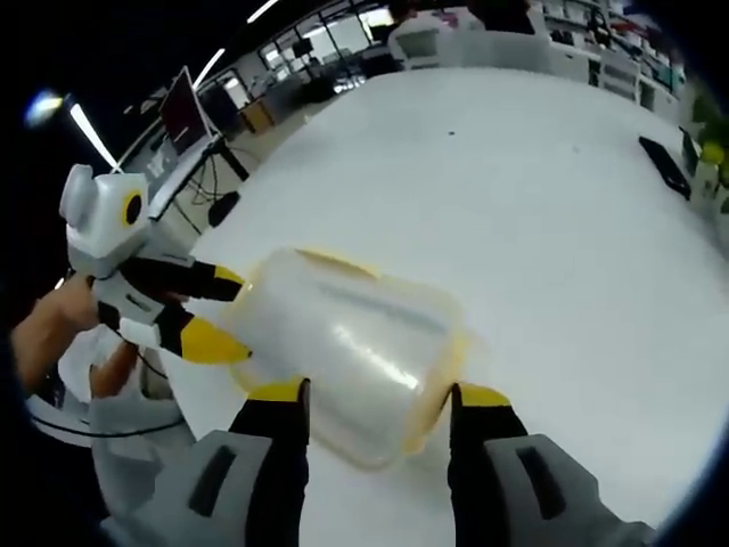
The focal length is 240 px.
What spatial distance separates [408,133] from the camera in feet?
1.200

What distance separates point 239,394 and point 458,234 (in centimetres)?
29.3

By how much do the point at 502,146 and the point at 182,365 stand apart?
594 mm

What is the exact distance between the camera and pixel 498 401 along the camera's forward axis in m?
0.079

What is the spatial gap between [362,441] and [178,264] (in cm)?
20.5

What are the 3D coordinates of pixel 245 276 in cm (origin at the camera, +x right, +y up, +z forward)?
(-18.7, 0.2, 31.4)

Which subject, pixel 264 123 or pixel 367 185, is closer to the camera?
pixel 367 185

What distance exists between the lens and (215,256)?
1.264 ft

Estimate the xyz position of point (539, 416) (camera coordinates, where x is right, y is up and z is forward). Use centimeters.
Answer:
(12.0, -10.1, 12.3)

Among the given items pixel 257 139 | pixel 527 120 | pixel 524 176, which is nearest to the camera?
pixel 524 176

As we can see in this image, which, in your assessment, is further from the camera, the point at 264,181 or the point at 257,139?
the point at 257,139

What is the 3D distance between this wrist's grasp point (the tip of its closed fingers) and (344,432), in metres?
0.072

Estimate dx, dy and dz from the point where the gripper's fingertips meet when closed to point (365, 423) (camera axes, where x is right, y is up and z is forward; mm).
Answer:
(-18, -49, 23)

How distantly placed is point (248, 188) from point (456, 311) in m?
0.533

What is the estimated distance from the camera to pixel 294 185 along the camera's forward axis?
0.400m

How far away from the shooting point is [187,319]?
0.392 ft

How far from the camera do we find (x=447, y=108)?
0.385 m

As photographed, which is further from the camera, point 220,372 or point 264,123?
point 264,123

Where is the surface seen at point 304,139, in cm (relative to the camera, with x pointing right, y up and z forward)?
(-17.9, 35.4, 53.0)

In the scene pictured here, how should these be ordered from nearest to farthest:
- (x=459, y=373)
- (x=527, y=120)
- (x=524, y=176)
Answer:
(x=459, y=373)
(x=524, y=176)
(x=527, y=120)

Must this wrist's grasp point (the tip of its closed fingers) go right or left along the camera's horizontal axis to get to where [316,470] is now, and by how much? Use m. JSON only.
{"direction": "left", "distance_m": 0.062}

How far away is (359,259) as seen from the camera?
253 mm

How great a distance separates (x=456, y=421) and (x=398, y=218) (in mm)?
224

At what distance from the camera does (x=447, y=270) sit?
212 mm

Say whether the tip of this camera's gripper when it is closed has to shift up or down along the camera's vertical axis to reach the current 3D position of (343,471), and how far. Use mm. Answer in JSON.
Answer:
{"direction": "down", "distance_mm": 102}

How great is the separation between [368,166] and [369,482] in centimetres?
38.9

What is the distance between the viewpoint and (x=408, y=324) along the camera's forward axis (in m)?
0.185
